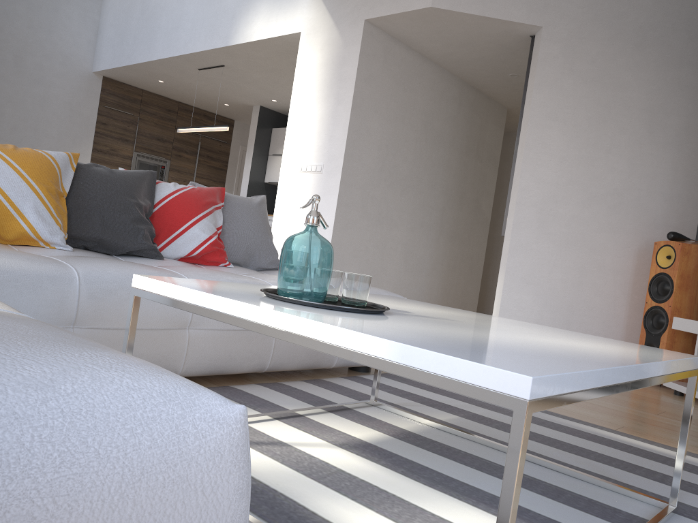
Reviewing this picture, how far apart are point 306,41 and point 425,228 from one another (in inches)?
80.7

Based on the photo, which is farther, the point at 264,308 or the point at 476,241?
the point at 476,241

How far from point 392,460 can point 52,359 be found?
1314 millimetres

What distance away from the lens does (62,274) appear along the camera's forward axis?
1.81m

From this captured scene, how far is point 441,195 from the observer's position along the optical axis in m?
6.05

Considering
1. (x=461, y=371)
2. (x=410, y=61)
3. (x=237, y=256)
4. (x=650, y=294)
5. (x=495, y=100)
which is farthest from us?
(x=495, y=100)

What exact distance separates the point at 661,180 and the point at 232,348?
149 inches

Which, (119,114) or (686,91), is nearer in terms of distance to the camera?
(686,91)

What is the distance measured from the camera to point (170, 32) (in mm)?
6878

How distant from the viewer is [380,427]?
2.06 meters

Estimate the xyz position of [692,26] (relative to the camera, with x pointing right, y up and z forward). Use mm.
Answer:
(2619, 1792, 4612)

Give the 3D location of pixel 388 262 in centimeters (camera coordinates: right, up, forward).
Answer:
(37, -1, 554)

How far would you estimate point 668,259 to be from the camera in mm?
4249

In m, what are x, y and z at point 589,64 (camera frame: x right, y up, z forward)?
(1.82, 1.49, 4.57)

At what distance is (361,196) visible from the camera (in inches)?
203

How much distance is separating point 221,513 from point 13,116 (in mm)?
8188

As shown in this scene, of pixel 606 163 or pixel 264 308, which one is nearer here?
pixel 264 308

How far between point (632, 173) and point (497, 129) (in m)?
2.32

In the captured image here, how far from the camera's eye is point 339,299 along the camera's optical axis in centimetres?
168

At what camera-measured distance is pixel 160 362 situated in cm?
207

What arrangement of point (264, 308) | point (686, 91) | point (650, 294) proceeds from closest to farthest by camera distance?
point (264, 308) < point (650, 294) < point (686, 91)

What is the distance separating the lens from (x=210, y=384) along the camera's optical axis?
2.35m

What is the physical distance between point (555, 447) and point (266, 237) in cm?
180
